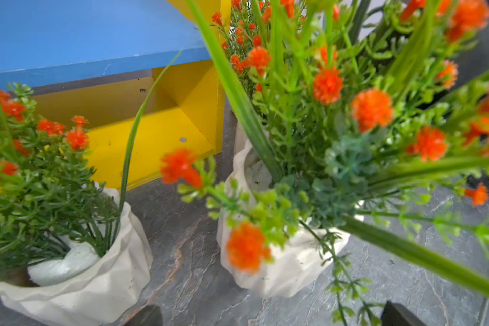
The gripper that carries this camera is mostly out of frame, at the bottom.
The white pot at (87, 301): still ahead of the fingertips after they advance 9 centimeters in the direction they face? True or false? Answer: false
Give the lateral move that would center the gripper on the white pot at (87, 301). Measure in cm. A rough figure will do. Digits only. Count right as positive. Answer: -12
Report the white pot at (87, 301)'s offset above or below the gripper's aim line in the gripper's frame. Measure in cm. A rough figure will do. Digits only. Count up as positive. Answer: -5
